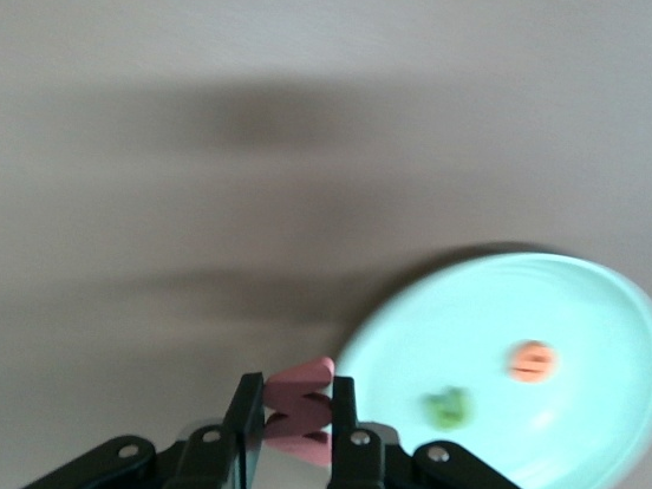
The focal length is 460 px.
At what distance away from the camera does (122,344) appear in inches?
10.06

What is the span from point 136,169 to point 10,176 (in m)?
0.06

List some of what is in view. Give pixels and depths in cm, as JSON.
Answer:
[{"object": "green plate", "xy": [564, 425], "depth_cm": 29.1}]

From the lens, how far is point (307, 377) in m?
0.15

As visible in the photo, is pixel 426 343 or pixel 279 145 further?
pixel 426 343

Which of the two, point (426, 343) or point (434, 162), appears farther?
point (426, 343)

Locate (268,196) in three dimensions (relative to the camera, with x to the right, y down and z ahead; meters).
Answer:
(-0.029, -0.025, 0.234)

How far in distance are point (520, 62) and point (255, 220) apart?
154 mm

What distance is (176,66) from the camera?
210 mm

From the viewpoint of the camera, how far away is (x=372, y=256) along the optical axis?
0.25 m

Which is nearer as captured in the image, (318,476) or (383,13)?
(383,13)

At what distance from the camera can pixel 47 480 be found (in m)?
0.10

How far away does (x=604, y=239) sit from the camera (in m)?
0.26

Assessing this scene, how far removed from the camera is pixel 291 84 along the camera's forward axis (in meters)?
0.22

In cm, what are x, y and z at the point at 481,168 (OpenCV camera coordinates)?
(8.1, -4.0, 23.8)

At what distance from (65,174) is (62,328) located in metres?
0.09

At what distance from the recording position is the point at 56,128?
21.4 centimetres

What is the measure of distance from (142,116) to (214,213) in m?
0.06
